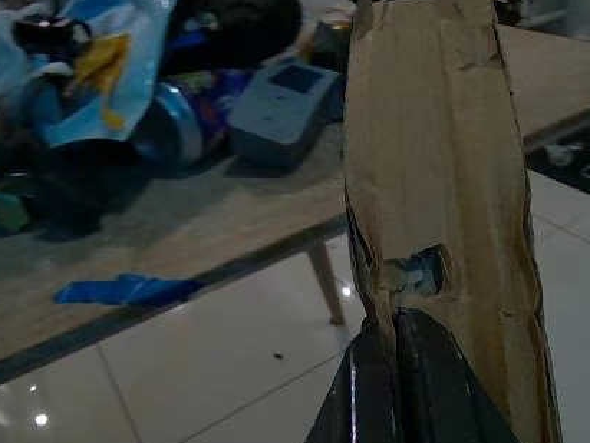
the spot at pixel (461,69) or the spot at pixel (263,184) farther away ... the spot at pixel (263,184)
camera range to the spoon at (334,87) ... spoon not found
